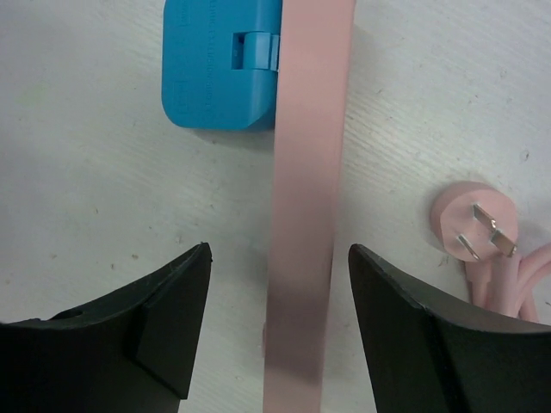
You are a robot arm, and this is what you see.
<question>The strip stays put; if you carried the blue adapter there, would you move it right or left across the image?</question>
<answer>Right.</answer>
<question>Would the gripper fingertips overshoot the blue adapter given a forward move of 2.7 centimeters? Write 1 for yes and 0 for no.</question>
<answer>0</answer>
<question>Does a 4 centimeters forward stroke of the gripper carry the fingertips past the strip? Write 1 for yes and 0 for no.</question>
<answer>0</answer>
